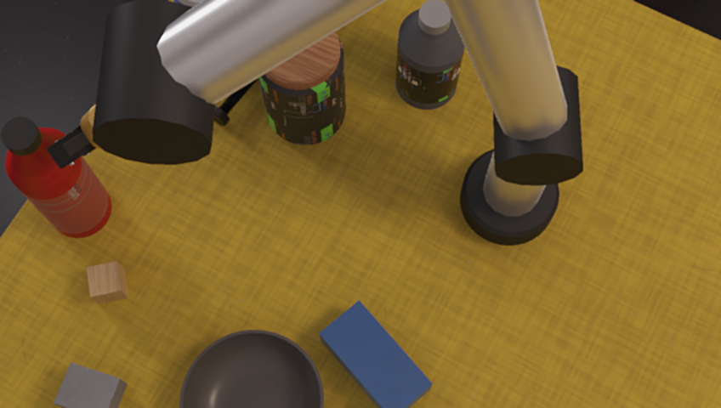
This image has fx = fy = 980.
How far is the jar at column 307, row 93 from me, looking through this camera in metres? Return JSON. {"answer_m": 0.894}
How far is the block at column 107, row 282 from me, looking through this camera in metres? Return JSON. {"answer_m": 0.928}
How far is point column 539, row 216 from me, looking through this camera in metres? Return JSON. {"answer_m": 0.943}
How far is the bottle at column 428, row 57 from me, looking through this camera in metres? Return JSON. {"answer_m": 0.925}
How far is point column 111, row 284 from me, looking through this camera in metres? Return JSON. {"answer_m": 0.927}
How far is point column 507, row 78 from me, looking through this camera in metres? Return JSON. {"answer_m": 0.672}
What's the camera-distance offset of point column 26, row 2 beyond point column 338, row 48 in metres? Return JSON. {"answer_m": 1.076}
